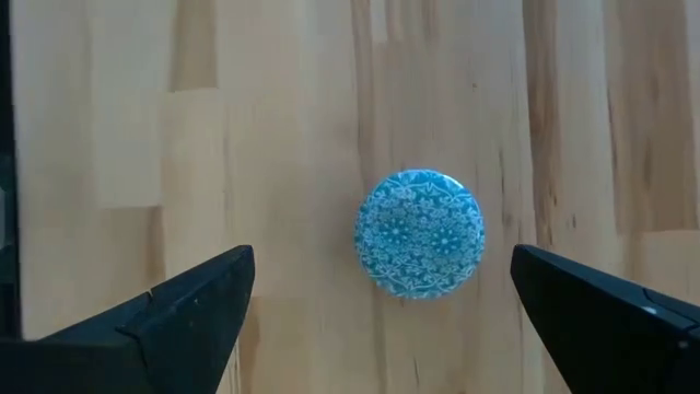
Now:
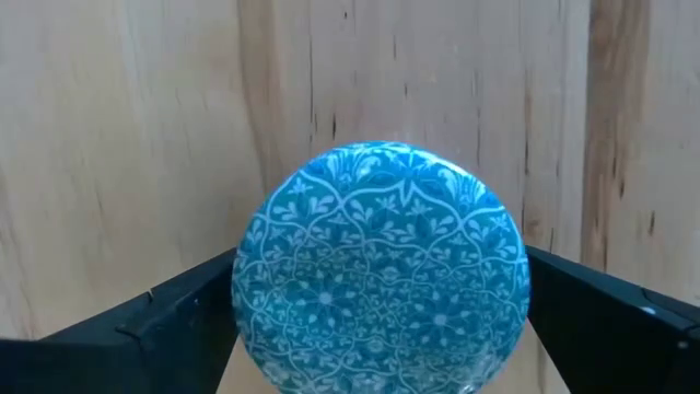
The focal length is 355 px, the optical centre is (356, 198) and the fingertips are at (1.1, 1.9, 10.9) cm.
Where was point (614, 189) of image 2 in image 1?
[551, 201]
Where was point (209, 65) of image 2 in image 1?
[339, 133]
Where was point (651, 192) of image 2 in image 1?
[572, 202]
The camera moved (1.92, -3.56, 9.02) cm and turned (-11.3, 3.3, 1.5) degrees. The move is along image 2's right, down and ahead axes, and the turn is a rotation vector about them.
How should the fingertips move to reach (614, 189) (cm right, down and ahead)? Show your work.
Match in image 1: (551, 201)
Lens distortion: small
Without the rotation = (551, 201) rotated by (11.3, -3.3, -1.5) degrees = (528, 126)
Parallax in x = 528 − 614 = -86 px
Pixels from centre = 528 − 356 = 172 px
Depth = (focal length × move right − pixels from centre × move ahead) / parallax = (355 × 1.92 − 172 × 9.02) / (-86) = (681.6 − 1551.44) / (-86) = -869.84 / (-86) = 10.1 cm
Right of the camera = (x − centre x) × depth / focal length = (614 − 356) × 10.1 / 355 = 7.3 cm
Down from the camera = (y − centre y) × depth / focal length = (189 − 198) × 10.1 / 355 = -0.3 cm
From the fingertips = (right, down, depth) − fingertips = (7.3, -0.3, 10.1) − (1.1, 1.9, 10.9) = (6.2, -2.2, -0.8) cm
Would the fingertips close on that exact spot? no
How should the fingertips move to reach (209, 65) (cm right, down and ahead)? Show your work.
Match in image 1: (339, 133)
Lens distortion: small
Without the rotation = (339, 133) rotated by (11.3, -3.3, -1.5) degrees = (314, 57)
Parallax in x = 314 − 209 = 105 px
Pixels from centre = 314 − 356 = -42 px
Depth = (focal length × move right − pixels from centre × move ahead) / parallax = (355 × 1.92 − (-42) × 9.02) / 105 = (681.6 − (-378.84)) / 105 = 1060.44 / 105 = 10.1 cm
Right of the camera = (x − centre x) × depth / focal length = (209 − 356) × 10.1 / 355 = -4.2 cm
Down from the camera = (y − centre y) × depth / focal length = (65 − 198) × 10.1 / 355 = -3.8 cm
From the fingertips = (right, down, depth) − fingertips = (-4.2, -3.8, 10.1) − (1.1, 1.9, 10.9) = (-5.3, -5.7, -0.8) cm
Would the fingertips close on that exact spot? no
